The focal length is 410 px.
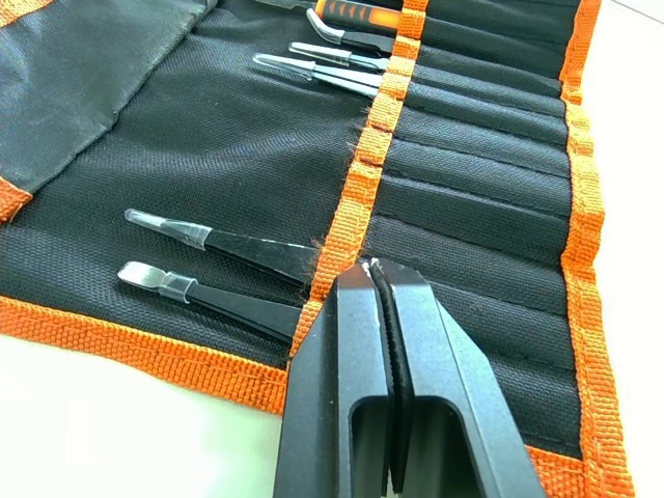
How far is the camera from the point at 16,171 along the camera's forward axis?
0.113 m

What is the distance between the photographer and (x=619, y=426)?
0.089 m

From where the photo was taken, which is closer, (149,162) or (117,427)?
(117,427)

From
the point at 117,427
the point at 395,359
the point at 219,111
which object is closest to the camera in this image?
the point at 395,359

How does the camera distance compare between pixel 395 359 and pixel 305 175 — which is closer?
pixel 395 359

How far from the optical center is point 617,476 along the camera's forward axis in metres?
0.083

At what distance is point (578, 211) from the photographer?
113 millimetres

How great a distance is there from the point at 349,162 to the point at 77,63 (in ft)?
0.330

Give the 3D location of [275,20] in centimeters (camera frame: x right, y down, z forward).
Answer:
(-2.3, -9.1, 16.2)

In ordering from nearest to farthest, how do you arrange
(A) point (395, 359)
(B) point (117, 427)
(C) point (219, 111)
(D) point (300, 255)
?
(A) point (395, 359) → (B) point (117, 427) → (D) point (300, 255) → (C) point (219, 111)

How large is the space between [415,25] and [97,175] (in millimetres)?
127

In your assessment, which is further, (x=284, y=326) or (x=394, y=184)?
(x=394, y=184)

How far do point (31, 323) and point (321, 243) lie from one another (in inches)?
2.78

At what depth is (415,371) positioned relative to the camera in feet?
0.195

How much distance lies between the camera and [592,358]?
0.095 metres

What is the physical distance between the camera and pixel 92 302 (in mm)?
95

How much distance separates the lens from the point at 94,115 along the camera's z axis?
4.96 inches

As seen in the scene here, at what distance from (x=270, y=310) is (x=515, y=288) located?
0.065m

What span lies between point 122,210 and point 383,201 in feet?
0.240

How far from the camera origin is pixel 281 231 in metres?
0.110

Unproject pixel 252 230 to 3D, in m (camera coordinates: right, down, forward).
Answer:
(-0.022, -0.004, 0.110)

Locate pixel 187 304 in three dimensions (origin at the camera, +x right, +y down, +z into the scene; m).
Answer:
(-0.035, 0.014, 0.097)
